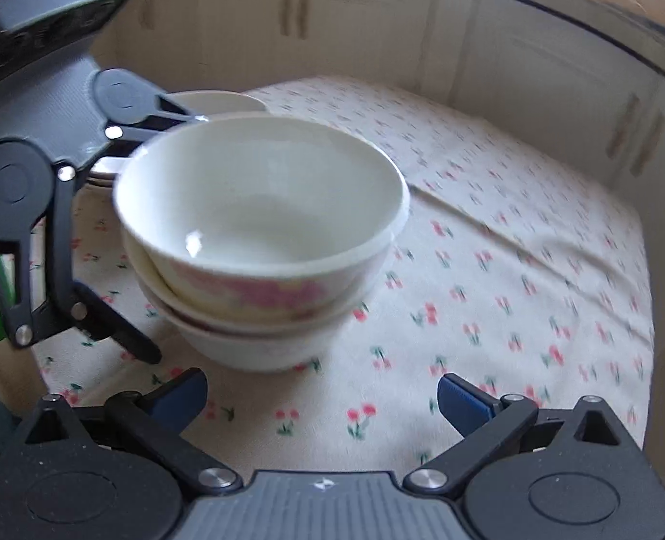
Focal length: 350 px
> What is the distance between the camera and the spot at pixel <38, 282>?
Roughly 187 millimetres
> How long would a straight line from the spot at pixel <385, 275> to the spot at pixel <245, 271> be?
Roughly 145 millimetres
> Determine whether the spot at pixel <190, 81> or the spot at pixel <326, 274> is closer to the camera.
The spot at pixel <326, 274>
